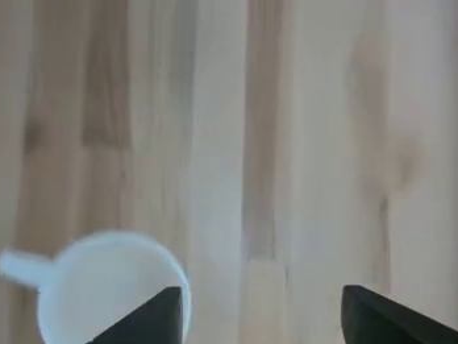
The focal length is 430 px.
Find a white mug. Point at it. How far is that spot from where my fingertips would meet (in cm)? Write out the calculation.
Where the fingertips would meet: pixel (262, 300), depth: about 10.9 cm
White mug: pixel (116, 266), depth: about 24.7 cm
Forward = object depth - fingertip depth = 24.7 - 10.9 = 13.8 cm
Right of the fingertips: about -7.1 cm
Down from the fingertips: about 0.4 cm
Distance = sqrt(forward^2 + right^2 + down^2) = sqrt(13.8^2 + (-7.1)^2 + 0.4^2) = 15.5 cm
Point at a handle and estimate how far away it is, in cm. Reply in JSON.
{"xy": [25, 266], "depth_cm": 25.2}
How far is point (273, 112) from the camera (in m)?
0.366
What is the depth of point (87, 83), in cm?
34.2
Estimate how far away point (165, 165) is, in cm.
34.7
